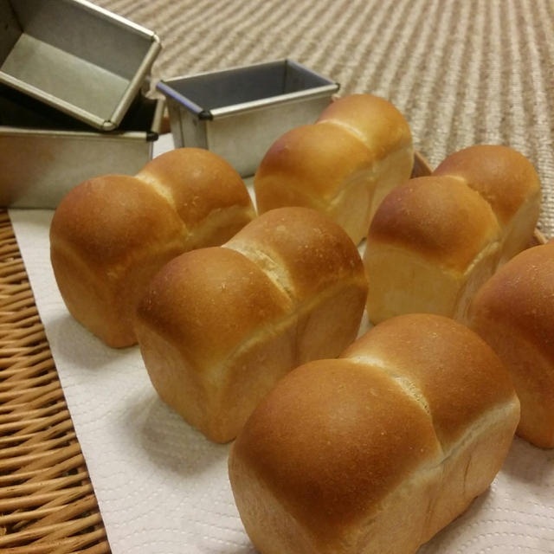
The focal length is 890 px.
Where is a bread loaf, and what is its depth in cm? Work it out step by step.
Location: (374, 441)
Endpoints: (241, 519), (504, 369)
Span in the image = √((504 - 241)² + (519 - 369)²) = 303 px
Physical span ≈ 11.4 cm
Distance = focal length · physical span / span in the image = 890 · 11.4 / 303 = 33.5 cm
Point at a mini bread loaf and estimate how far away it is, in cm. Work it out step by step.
Location: (248, 315)
Endpoints: (155, 388), (347, 237)
Span in the image = √((347 - 155)² + (388 - 237)²) = 244 px
Physical span ≈ 11.0 cm
Distance = focal length · physical span / span in the image = 890 · 11.0 / 244 = 40.1 cm
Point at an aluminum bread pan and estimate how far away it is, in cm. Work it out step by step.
Location: (244, 107)
Endpoints: (170, 121), (338, 88)
Span in the image = √((338 - 170)² + (121 - 88)²) = 171 px
Physical span ≈ 11.0 cm
Distance = focal length · physical span / span in the image = 890 · 11.0 / 171 = 57.3 cm
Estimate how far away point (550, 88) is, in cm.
66.9
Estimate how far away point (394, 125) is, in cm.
53.3
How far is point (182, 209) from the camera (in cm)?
46.1
